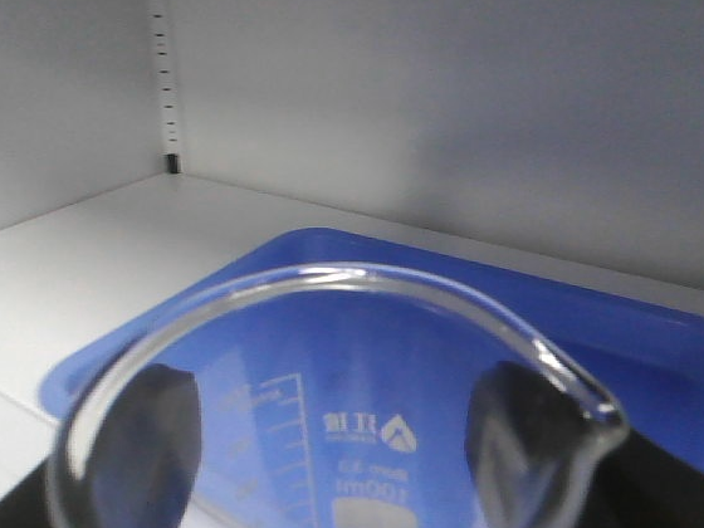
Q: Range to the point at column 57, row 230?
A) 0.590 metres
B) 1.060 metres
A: A) 0.590 metres
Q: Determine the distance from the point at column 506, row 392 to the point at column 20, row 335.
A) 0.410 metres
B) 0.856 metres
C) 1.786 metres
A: A) 0.410 metres
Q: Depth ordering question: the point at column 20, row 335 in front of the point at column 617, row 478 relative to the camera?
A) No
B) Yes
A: A) No
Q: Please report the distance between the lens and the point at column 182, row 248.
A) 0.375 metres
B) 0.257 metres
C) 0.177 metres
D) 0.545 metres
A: D) 0.545 metres
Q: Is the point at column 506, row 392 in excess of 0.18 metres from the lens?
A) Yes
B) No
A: B) No
